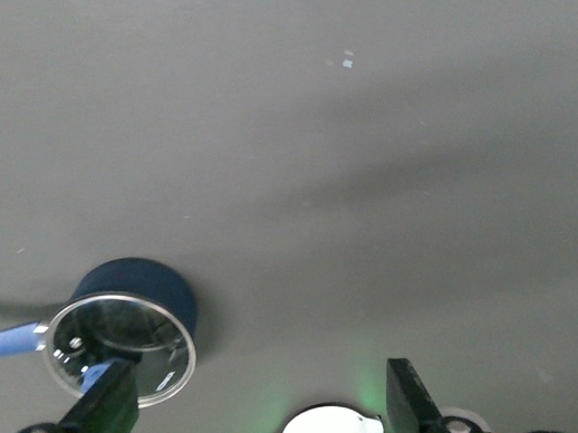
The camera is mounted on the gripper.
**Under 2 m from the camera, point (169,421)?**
yep

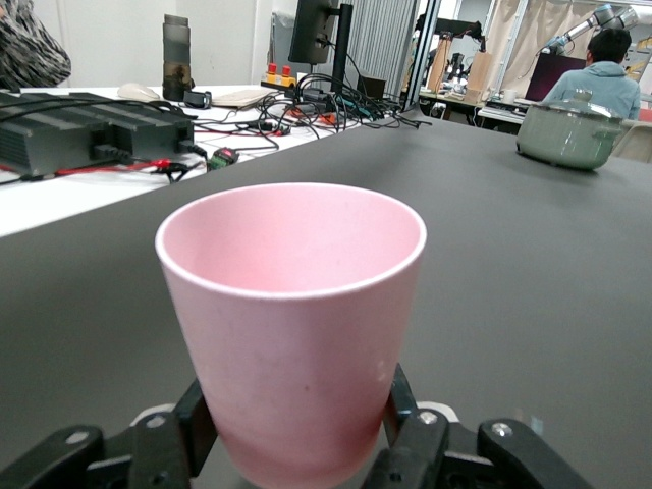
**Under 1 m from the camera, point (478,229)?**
yep

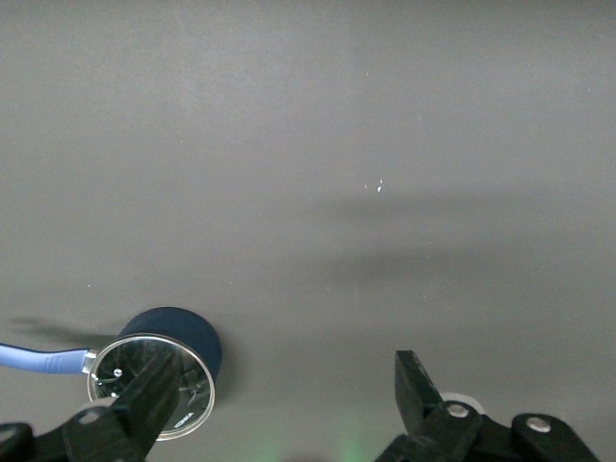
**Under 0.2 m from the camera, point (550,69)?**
nope

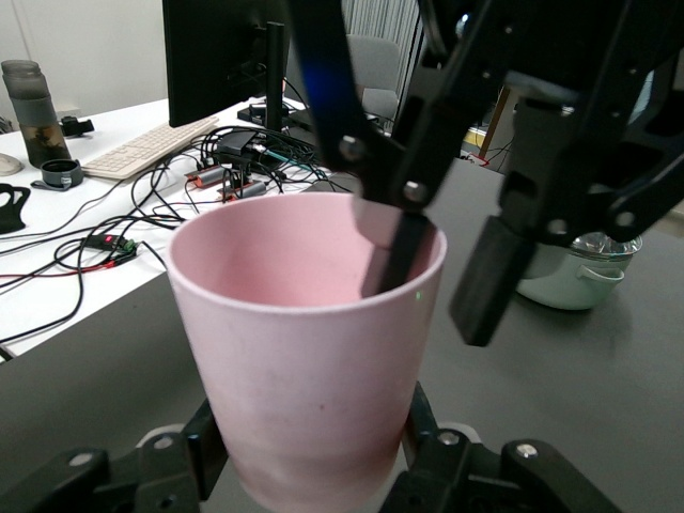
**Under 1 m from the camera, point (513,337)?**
yep

